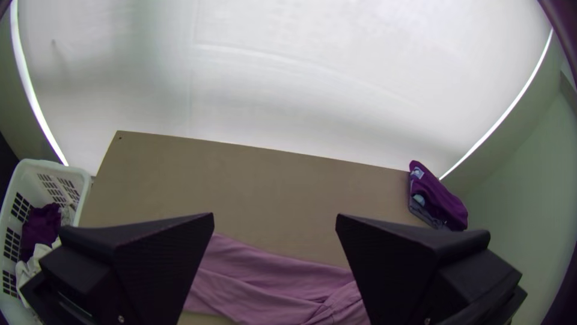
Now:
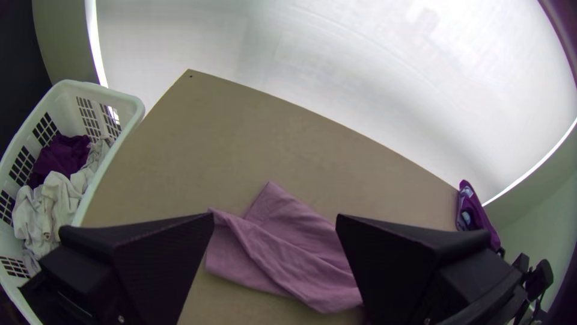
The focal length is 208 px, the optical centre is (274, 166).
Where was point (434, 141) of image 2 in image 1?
[369, 136]
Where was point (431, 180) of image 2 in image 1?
[374, 175]
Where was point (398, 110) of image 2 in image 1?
[320, 120]
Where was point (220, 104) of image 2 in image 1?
[149, 161]
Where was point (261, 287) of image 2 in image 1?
[208, 313]
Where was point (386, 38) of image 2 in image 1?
[285, 57]
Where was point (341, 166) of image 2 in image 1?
[266, 192]
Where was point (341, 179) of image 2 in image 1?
[266, 206]
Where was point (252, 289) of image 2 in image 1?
[203, 316]
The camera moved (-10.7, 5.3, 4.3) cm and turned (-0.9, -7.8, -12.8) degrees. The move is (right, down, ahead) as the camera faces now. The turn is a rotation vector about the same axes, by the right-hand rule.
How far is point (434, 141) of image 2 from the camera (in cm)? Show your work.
Match in image 1: (369, 136)
Lens distortion: too large to triangulate
Estimated depth ≈ 48.2 cm
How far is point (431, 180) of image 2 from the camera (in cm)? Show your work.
Match in image 1: (374, 175)
Lens distortion: too large to triangulate
Estimated depth ≈ 50.2 cm
